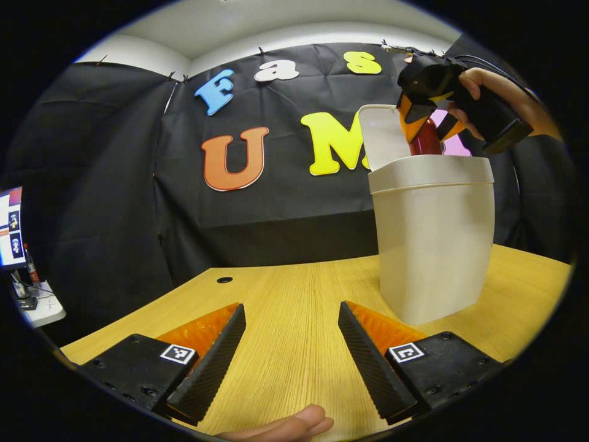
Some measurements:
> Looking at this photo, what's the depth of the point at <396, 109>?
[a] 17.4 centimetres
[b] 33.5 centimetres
b
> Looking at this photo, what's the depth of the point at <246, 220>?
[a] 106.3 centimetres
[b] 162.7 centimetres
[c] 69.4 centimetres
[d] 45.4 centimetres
c
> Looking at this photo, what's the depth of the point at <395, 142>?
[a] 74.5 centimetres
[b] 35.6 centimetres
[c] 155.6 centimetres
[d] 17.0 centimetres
b
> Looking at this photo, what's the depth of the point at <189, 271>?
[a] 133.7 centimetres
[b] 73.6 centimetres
b
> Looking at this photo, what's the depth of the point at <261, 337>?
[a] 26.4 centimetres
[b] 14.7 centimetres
a
